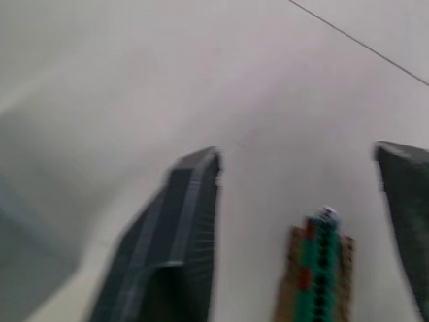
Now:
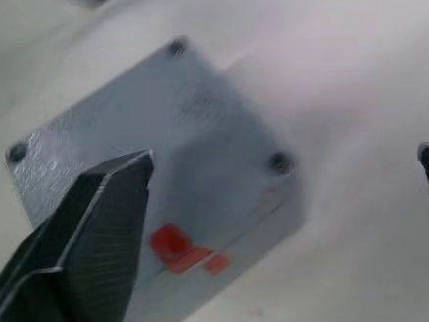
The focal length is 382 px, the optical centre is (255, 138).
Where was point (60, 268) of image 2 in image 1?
on the gripper
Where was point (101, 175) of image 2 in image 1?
on the gripper
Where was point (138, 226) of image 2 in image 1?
on the gripper
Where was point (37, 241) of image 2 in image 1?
on the gripper
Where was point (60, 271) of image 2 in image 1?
on the gripper
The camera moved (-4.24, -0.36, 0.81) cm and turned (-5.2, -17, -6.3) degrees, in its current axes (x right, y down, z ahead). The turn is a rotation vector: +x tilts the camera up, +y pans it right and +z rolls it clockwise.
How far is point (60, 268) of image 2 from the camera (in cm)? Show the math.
Same point in image 1: it moves with the camera, so can't triangulate
Depth by eye ≈ 5.8 cm
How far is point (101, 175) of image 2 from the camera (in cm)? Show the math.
Same point in image 1: it moves with the camera, so can't triangulate
Depth by eye ≈ 7.5 cm
